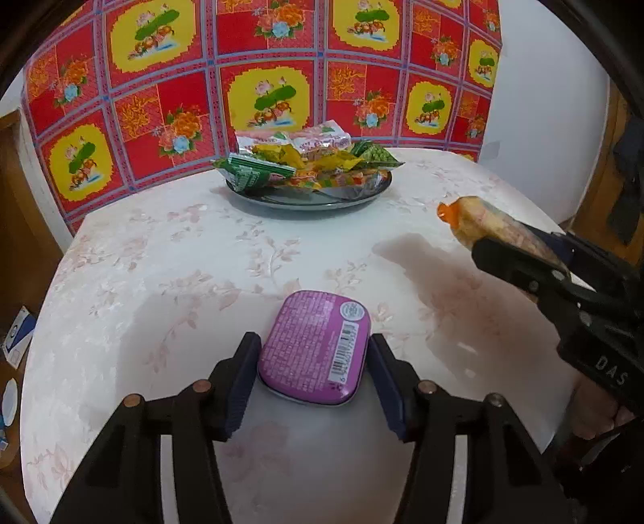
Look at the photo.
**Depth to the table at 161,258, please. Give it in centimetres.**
about 17 cm

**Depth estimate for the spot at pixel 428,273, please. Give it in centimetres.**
about 16 cm

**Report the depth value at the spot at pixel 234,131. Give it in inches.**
about 11 in

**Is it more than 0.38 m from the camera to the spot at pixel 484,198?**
no

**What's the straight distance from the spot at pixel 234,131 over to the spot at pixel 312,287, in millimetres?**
about 265 mm

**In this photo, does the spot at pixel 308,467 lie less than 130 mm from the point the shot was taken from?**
yes

